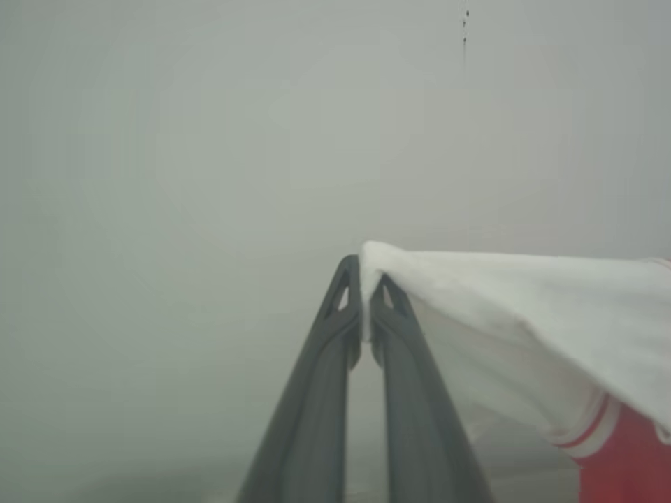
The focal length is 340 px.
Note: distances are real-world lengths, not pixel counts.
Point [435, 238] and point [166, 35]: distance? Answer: ~14.9 inches
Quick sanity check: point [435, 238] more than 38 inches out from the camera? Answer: no
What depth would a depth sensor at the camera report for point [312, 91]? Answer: ~15.0 inches
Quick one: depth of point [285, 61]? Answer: ~14.7 inches
